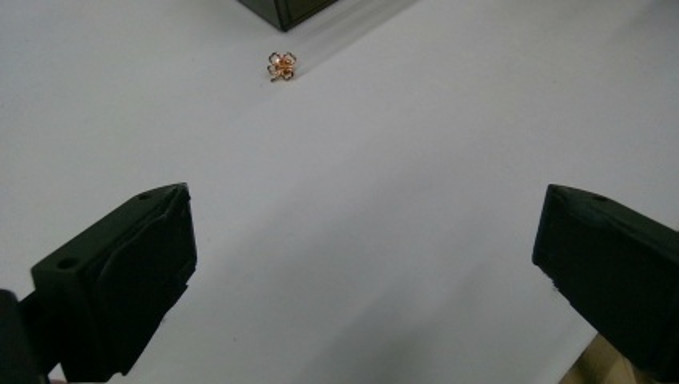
In camera coordinates, the surface at [357, 324] has a depth of 14 cm.
Checking the surface at [542, 154] against the charm at [282, 66], the one with less depth is the surface at [542, 154].
The camera is separated from the surface at [132, 354] by 7 cm.
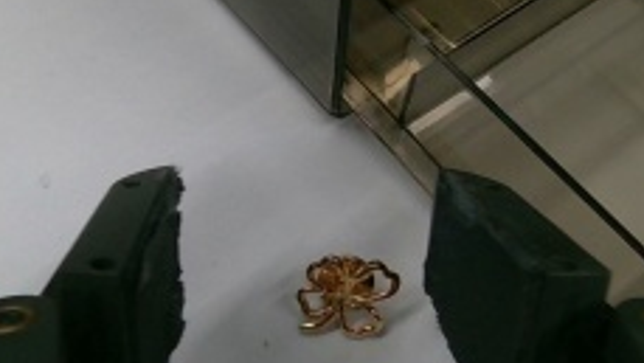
In camera coordinates, the surface at [344, 347] has a depth of 12 cm.
The camera is separated from the small gold flower-shaped brooch at [347, 294] by 11 cm.
